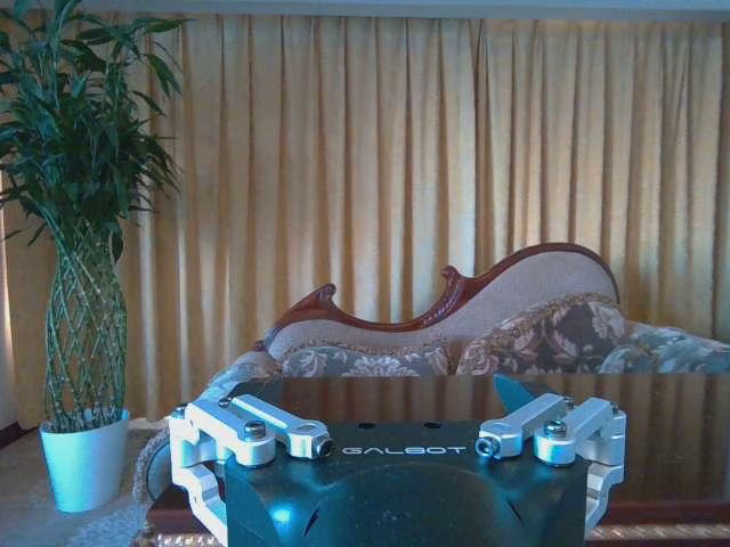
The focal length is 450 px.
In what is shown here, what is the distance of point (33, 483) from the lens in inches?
80.37

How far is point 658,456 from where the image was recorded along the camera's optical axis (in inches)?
21.98

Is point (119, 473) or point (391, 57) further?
point (391, 57)

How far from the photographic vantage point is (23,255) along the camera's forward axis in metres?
2.453

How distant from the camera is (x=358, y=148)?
2.546 m

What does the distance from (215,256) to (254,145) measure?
670 millimetres

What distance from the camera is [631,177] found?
2653 mm

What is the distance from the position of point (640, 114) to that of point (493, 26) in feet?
3.320

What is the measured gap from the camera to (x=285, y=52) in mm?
2498

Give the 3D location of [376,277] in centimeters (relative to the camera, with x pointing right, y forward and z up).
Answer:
(5.8, 259.3, 0.7)

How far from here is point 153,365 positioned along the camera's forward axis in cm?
254.2

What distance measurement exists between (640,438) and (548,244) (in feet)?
5.284

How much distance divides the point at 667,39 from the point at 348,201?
210.3 cm

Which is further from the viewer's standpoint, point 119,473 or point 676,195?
point 676,195

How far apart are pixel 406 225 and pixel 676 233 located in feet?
5.382

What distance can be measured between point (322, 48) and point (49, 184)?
155.4cm

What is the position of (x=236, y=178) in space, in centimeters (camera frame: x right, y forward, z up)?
(-73.2, 252.9, 56.6)

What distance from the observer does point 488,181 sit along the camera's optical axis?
8.579 ft

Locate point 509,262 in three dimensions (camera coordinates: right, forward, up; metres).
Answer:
(0.665, 2.098, 0.075)

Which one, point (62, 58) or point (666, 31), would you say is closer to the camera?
point (62, 58)

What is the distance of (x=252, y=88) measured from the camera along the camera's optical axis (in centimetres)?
250.1
